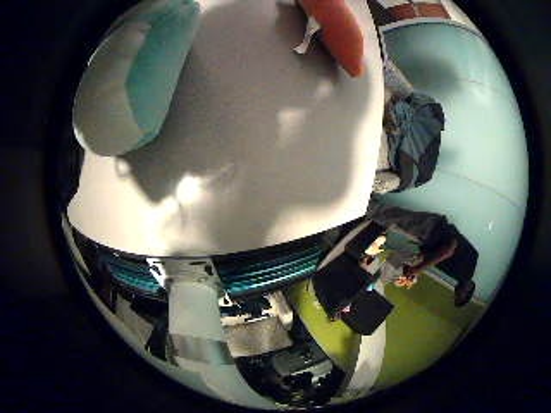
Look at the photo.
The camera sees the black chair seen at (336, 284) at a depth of 619mm.
